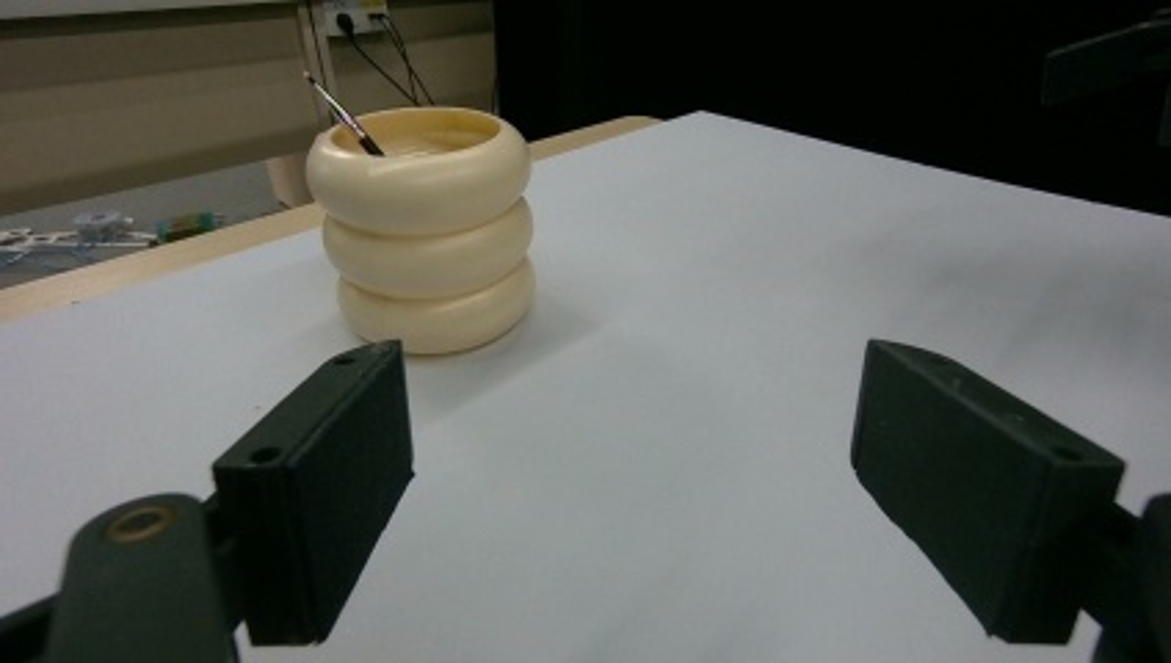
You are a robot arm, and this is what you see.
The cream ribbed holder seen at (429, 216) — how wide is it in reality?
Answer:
9.7 cm
